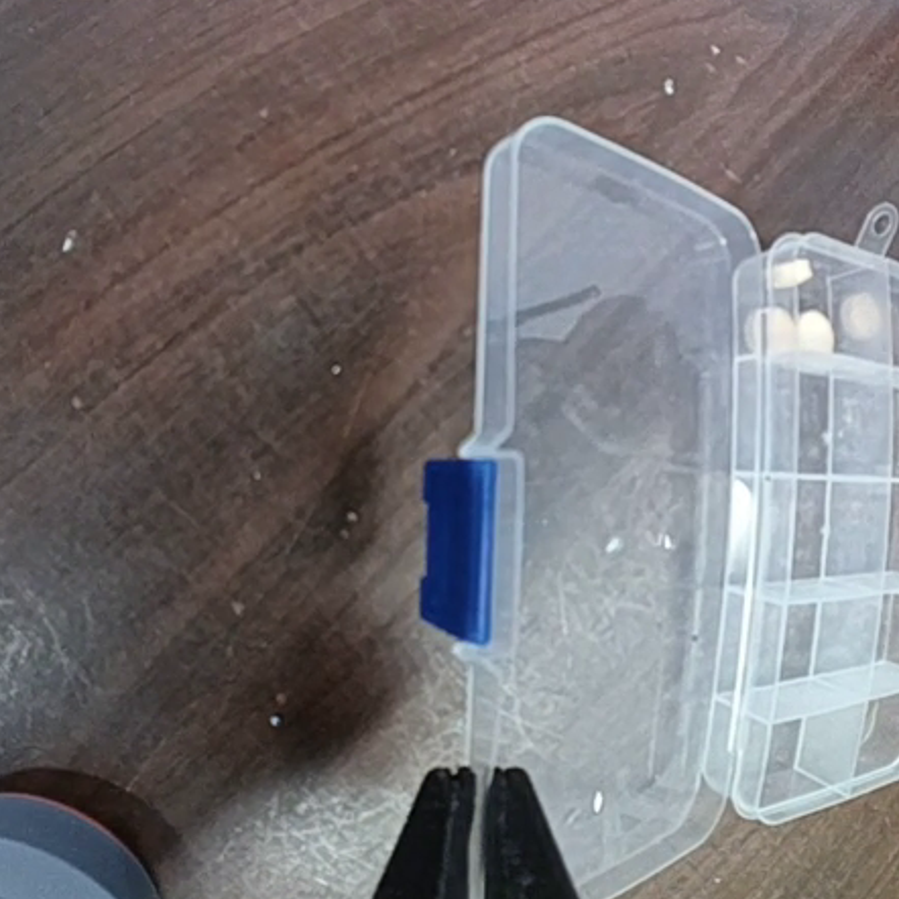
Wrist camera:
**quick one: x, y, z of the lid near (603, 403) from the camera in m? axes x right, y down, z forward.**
0.025, -0.008, 0.126

